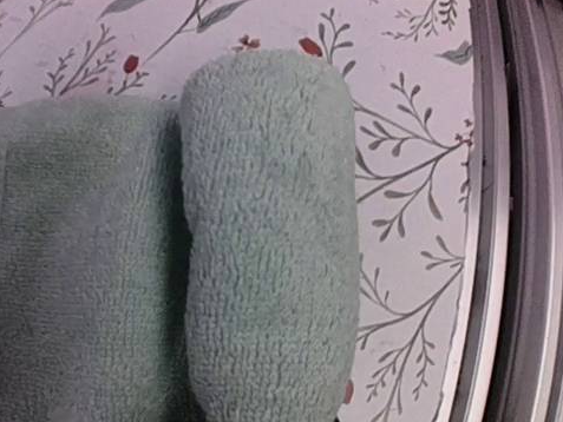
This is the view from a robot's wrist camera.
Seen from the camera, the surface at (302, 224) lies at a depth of 8.1 centimetres.
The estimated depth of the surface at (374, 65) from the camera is 15.7 centimetres.
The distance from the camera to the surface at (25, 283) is 9.6 centimetres.
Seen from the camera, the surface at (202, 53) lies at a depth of 14.3 centimetres.
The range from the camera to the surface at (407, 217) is 14.0 centimetres.
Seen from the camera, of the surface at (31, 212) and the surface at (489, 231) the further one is the surface at (489, 231).
